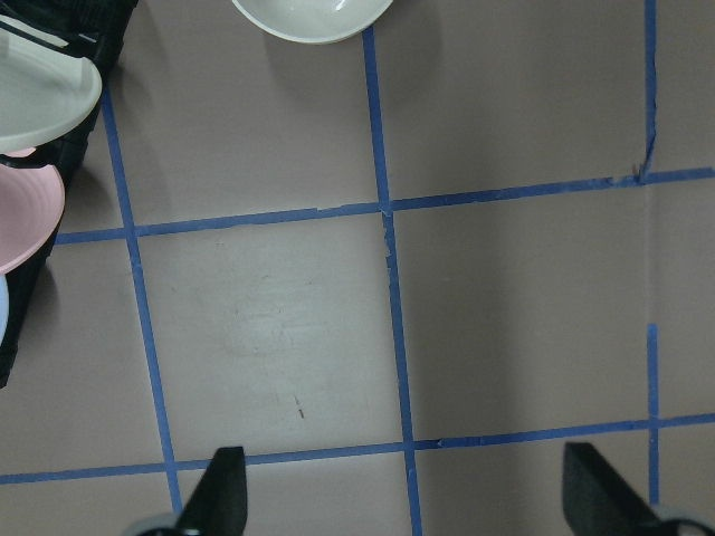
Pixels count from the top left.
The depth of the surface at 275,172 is 472 mm.
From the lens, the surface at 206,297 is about 493 mm away.
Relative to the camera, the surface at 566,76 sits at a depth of 453 mm.
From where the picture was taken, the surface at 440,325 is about 494 mm away.
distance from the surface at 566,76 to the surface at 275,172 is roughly 271 mm
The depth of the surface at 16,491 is 530 mm.
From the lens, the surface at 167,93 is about 462 mm away.
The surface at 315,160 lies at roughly 470 mm from the camera.
